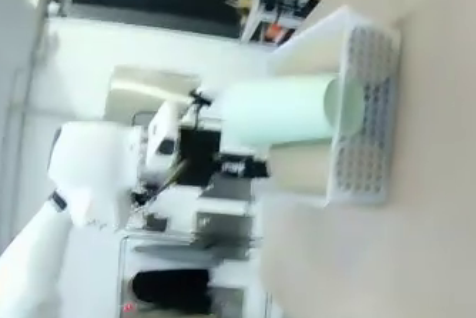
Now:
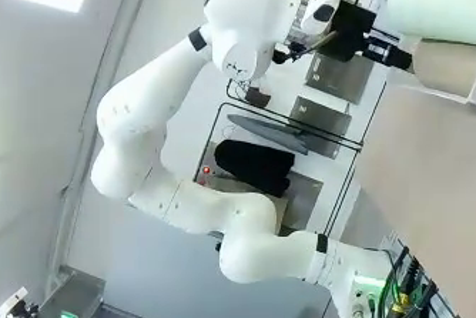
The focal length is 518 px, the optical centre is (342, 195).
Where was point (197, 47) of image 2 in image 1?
[61, 207]
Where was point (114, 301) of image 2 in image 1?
out of view
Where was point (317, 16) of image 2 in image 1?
[161, 151]
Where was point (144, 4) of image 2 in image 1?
[23, 159]
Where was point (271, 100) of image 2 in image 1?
[169, 222]
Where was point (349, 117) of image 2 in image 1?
[251, 216]
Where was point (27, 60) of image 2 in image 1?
out of view
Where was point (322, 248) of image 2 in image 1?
out of view
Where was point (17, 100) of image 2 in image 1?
out of view
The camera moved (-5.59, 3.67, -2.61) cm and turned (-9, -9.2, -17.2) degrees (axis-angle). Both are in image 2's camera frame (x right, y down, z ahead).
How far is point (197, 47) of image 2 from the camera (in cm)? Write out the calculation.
Match in image 1: (61, 207)
Lens distortion: too large to triangulate
Estimated depth ≈ 86.6 cm
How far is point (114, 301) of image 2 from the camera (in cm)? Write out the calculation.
Match in image 1: out of view, so can't triangulate
Estimated depth ≈ 418.4 cm
